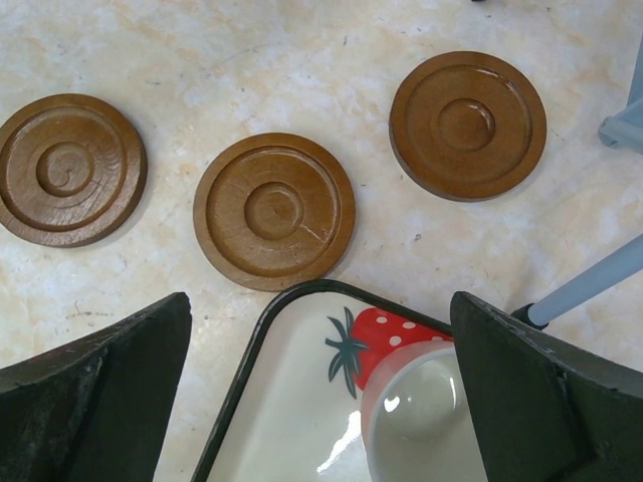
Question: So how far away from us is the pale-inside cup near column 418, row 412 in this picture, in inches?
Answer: 11 in

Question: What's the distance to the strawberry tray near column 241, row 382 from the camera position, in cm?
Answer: 27 cm

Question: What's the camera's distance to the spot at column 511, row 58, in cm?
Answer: 32 cm

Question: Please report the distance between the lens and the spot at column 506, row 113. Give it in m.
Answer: 0.30 m

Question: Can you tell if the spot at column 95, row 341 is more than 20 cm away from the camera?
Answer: no

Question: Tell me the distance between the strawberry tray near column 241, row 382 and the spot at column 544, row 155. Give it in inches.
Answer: 10 in

